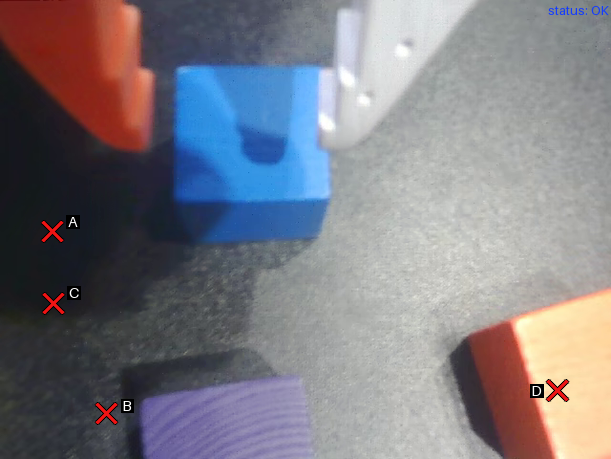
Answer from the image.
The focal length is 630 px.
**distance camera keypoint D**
7.6cm

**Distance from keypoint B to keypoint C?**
1.8cm

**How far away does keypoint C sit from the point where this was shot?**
8.8cm

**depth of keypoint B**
8.5cm

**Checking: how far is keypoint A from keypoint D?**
7.4cm

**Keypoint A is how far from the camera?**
9.0cm

